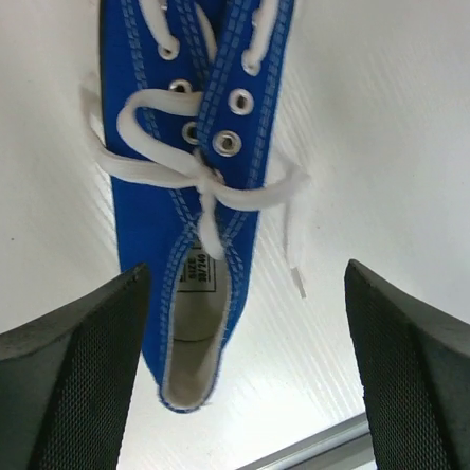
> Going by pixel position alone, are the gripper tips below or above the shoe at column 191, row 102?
below
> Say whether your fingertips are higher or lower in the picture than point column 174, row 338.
higher
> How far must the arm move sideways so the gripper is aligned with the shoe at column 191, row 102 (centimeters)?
2.1 centimeters to the left
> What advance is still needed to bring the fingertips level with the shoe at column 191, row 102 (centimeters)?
5.7 centimeters
